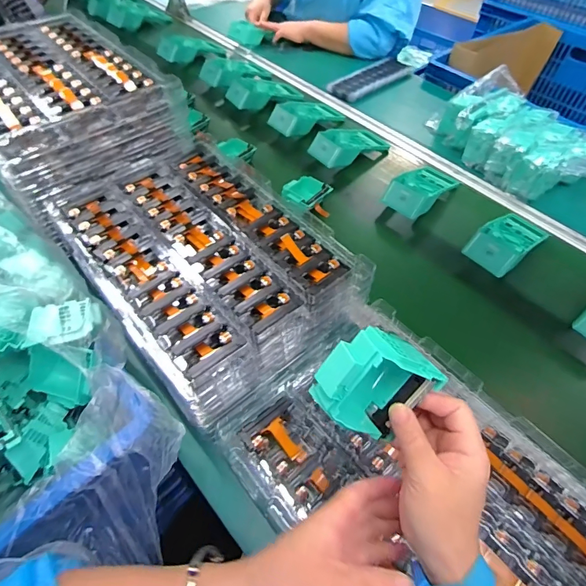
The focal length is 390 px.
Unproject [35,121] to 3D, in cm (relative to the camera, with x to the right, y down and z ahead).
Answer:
(-34.4, -23.0, 52.4)

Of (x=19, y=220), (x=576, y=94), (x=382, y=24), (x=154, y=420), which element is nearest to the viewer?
(x=154, y=420)

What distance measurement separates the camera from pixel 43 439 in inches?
16.96

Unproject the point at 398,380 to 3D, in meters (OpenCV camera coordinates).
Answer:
(0.083, 0.069, 0.303)

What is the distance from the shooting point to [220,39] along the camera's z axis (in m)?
1.367

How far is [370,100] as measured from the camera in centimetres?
104.1

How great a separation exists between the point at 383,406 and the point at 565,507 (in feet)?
0.927

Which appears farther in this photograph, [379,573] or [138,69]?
[138,69]

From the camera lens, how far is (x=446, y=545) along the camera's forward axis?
0.265 m

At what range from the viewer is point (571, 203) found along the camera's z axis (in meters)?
0.879

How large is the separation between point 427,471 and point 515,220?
0.636 metres

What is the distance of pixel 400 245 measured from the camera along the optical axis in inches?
28.57

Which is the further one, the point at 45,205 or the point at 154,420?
the point at 45,205

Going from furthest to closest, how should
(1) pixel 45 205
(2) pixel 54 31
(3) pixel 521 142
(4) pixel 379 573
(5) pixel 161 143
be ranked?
1. (3) pixel 521 142
2. (2) pixel 54 31
3. (5) pixel 161 143
4. (1) pixel 45 205
5. (4) pixel 379 573

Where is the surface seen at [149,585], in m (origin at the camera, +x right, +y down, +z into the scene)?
(-0.105, 0.213, 0.282)

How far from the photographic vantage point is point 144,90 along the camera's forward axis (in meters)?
0.575

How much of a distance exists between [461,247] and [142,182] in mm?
540

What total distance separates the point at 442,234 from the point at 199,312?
0.490 metres

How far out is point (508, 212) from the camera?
78.0 cm

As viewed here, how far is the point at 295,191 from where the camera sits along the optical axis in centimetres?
73.0

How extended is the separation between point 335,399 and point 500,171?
0.767 metres

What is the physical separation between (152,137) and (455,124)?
67.5 centimetres

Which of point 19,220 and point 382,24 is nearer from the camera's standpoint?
point 19,220
